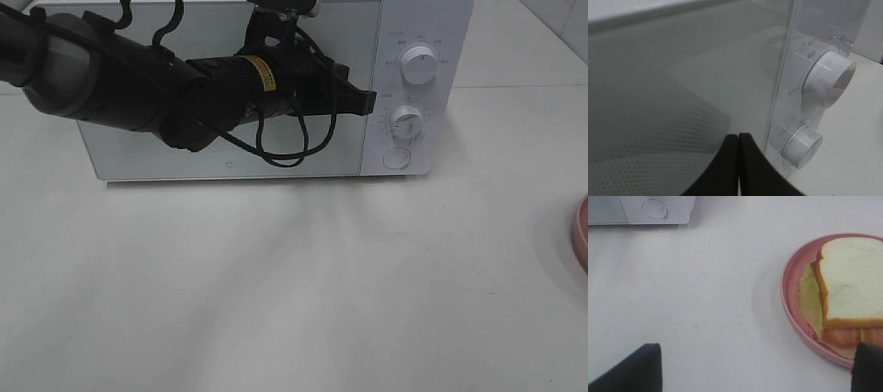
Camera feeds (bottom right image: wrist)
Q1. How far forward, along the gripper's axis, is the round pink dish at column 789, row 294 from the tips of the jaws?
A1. 11.5 in

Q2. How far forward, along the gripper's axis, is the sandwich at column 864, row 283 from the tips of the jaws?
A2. 10.4 in

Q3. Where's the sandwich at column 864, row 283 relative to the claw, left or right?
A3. Right

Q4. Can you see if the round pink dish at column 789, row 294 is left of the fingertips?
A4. No

